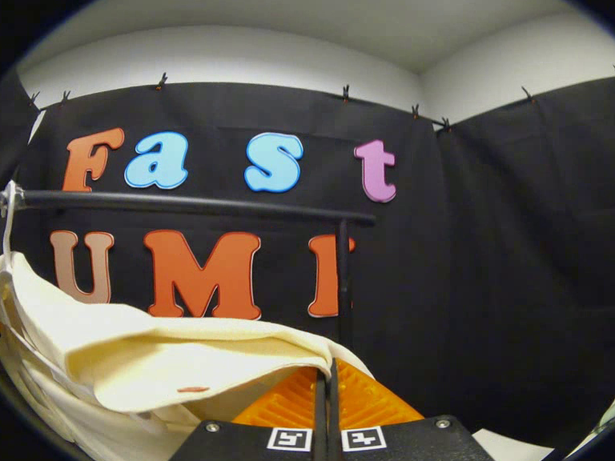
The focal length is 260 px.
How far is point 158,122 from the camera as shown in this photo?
764 mm

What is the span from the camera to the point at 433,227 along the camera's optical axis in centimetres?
103.5

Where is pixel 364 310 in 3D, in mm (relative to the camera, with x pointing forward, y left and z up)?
(871, -205, -327)

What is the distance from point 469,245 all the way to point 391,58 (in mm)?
2002

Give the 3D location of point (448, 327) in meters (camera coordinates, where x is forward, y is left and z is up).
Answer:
(0.992, -0.660, -0.516)

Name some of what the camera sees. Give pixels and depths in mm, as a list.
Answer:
- black rail (169,202): 211 mm

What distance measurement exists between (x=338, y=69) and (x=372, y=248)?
1655 millimetres

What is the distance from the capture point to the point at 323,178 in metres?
0.91

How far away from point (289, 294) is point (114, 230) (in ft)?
2.12

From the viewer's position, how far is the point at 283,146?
886 mm

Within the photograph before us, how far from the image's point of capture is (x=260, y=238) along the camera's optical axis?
81.0cm

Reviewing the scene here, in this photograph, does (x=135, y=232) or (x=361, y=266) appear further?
(x=361, y=266)

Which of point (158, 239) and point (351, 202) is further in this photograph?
point (351, 202)

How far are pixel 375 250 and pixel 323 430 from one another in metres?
0.89

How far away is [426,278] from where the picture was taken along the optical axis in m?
0.98

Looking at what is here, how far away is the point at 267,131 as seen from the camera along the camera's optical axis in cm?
87.5

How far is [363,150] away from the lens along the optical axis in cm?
97.4

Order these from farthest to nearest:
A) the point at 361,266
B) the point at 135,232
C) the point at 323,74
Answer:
the point at 323,74, the point at 361,266, the point at 135,232
